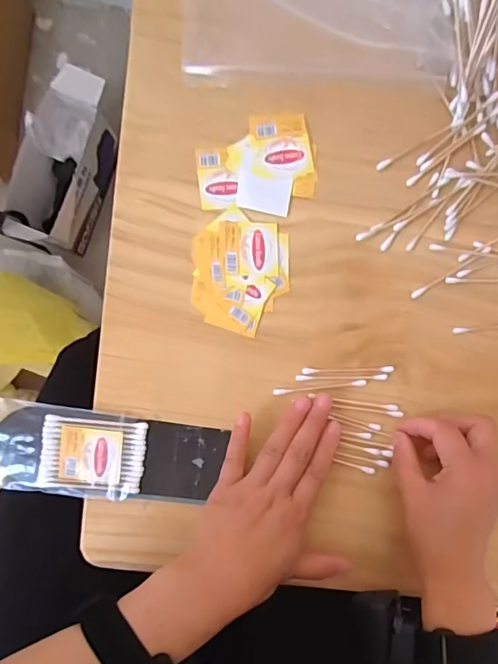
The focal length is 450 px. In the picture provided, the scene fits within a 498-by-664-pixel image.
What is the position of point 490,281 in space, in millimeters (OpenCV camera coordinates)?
(194, -38, 351)

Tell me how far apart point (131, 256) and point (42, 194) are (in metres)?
0.643

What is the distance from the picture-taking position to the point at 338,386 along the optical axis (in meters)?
0.348

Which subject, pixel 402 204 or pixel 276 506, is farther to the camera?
pixel 402 204

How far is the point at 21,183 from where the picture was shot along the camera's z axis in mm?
904

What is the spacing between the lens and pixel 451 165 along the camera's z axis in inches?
14.46

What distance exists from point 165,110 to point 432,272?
0.741 feet

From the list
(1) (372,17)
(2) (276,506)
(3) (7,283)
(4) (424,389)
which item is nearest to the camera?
(2) (276,506)

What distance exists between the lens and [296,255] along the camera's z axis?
370mm

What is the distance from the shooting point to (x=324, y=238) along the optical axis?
0.370 m

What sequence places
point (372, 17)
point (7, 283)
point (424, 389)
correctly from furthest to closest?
1. point (7, 283)
2. point (372, 17)
3. point (424, 389)

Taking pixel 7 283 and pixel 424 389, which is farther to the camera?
pixel 7 283

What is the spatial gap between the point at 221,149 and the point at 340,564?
32.4cm

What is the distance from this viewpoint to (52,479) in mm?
358

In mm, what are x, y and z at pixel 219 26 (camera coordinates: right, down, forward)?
(-11, -203, 396)

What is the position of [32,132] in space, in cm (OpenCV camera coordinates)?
(-31.9, -28.4, 89.8)

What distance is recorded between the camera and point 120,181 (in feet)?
1.287

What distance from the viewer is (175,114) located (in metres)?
0.394

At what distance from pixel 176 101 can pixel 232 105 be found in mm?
39

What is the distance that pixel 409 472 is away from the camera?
29.9 centimetres

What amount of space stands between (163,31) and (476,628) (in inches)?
18.41

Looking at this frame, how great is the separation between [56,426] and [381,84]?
348 millimetres

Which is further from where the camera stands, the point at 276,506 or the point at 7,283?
the point at 7,283
